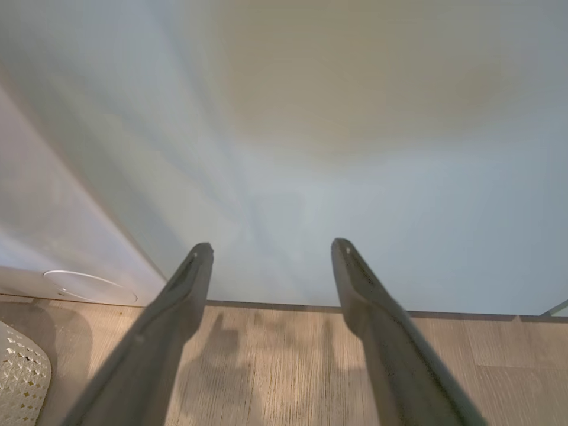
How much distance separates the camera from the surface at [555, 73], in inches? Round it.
about 5 inches
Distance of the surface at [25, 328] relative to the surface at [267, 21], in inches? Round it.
about 23 inches
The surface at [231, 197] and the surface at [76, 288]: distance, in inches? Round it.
about 12 inches
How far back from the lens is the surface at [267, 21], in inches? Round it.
about 4 inches
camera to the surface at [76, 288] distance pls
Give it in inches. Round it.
about 14 inches
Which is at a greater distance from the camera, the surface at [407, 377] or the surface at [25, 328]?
the surface at [25, 328]
